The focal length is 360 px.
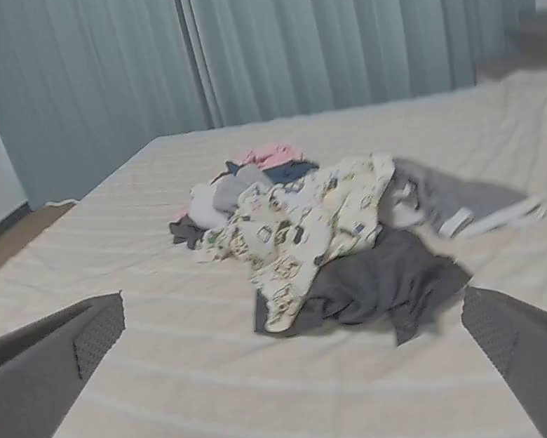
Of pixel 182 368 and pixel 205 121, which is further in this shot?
pixel 205 121

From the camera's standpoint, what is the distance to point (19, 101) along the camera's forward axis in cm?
198.6

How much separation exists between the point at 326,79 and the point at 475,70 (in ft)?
2.538

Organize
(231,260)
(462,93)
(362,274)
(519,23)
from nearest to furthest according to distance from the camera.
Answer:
(362,274), (231,260), (462,93), (519,23)

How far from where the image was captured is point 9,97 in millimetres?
1976

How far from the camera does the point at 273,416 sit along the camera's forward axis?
45.5cm

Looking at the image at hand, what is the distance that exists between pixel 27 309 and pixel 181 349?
41.7cm

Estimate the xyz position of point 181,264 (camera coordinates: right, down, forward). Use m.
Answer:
(-0.195, 0.101, 0.792)

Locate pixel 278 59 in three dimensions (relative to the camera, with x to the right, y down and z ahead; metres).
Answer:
(0.020, -0.765, 1.646)

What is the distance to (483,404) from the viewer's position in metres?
0.383

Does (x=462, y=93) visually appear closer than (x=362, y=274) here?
No

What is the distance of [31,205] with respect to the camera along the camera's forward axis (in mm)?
2448

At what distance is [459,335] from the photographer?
1.548ft

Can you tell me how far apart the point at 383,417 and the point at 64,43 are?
223.7 cm

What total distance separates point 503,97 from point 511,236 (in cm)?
77.0

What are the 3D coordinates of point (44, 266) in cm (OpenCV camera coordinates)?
(-59.9, 15.2, 89.5)

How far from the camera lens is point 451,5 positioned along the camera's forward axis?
1395mm

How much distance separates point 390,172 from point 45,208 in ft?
8.504

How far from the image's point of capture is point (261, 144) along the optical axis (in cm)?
133.1

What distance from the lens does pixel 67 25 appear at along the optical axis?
1.691 metres

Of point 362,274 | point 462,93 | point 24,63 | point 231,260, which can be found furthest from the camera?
point 24,63

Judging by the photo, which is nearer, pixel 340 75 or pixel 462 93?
pixel 462 93

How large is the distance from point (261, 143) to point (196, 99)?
679 mm
